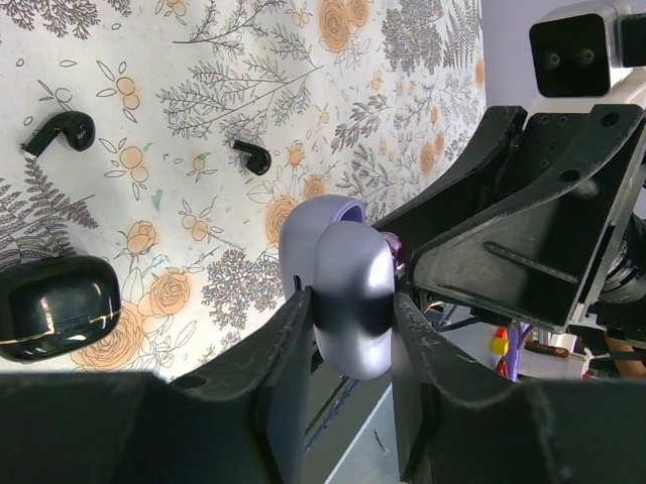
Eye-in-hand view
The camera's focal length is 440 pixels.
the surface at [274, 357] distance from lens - 0.089 metres
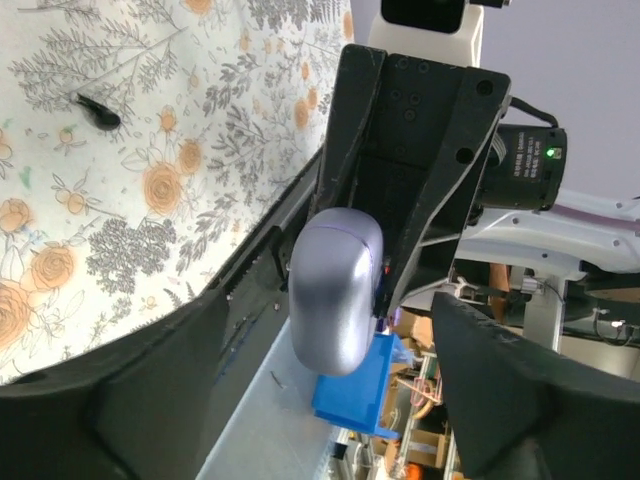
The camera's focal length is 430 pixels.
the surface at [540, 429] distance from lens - 0.069 metres
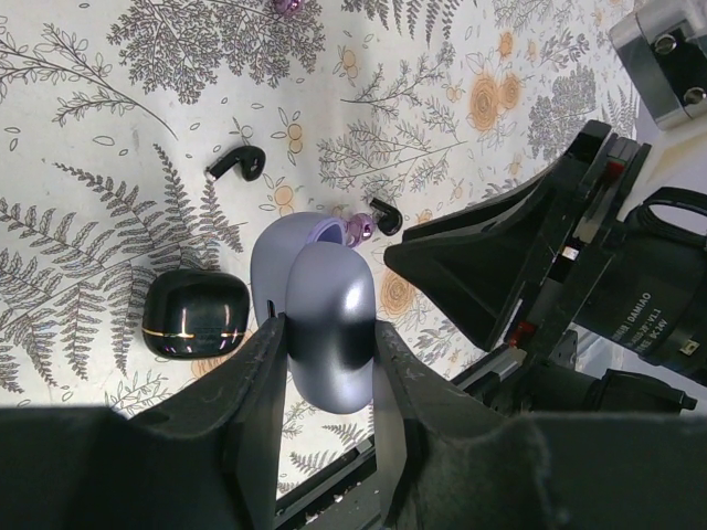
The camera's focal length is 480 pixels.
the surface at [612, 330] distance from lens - 0.206 metres
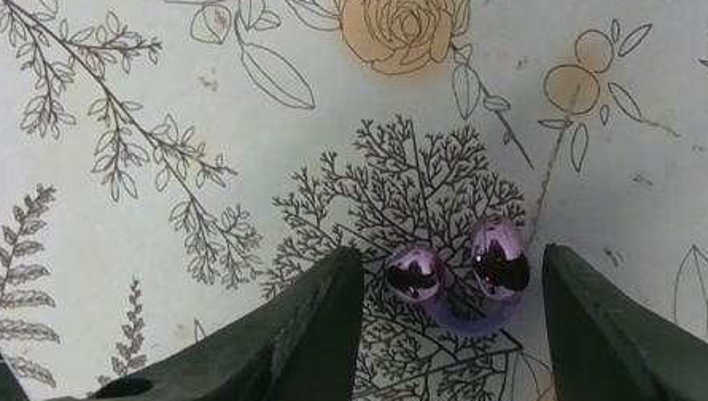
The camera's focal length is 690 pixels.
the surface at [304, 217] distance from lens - 0.158 metres
